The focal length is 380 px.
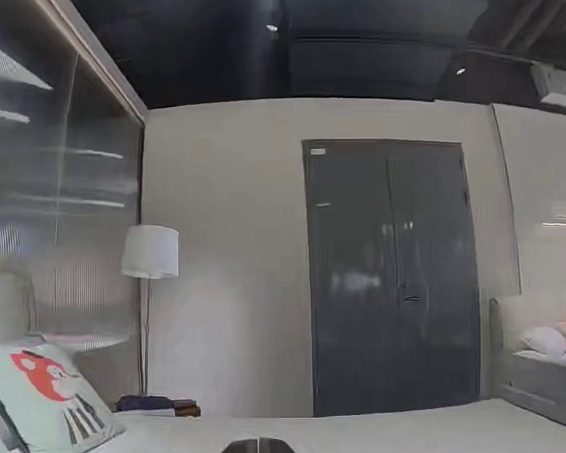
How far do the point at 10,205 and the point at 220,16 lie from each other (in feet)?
8.778

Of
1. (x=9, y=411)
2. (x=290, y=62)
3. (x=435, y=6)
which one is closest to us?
(x=9, y=411)

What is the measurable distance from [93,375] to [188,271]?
1181mm

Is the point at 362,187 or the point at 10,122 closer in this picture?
the point at 10,122

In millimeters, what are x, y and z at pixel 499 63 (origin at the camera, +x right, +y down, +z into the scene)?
(2269, -1792, 3431)

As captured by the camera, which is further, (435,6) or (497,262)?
(497,262)

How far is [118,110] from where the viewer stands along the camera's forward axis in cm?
274.1

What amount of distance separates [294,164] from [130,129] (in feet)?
4.632

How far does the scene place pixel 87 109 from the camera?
220.9 centimetres

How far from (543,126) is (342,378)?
317.0 centimetres

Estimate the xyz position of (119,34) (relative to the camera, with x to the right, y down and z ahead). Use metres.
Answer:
(-1.560, -1.967, 3.286)

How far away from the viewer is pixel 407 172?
3139 millimetres

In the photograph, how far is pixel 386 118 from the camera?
3.253 meters

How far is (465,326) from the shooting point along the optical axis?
284.8cm

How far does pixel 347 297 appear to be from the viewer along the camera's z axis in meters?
2.906

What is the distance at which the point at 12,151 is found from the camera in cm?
142.4

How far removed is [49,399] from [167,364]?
2053mm

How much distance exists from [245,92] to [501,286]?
9.119ft

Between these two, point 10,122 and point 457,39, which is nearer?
point 10,122

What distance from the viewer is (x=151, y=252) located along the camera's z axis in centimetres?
217.1

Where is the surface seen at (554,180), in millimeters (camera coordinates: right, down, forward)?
(2621, -544, 3107)

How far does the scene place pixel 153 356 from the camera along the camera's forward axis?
2772mm

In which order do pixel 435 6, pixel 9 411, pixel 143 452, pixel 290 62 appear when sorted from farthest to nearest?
pixel 290 62 > pixel 435 6 > pixel 143 452 > pixel 9 411
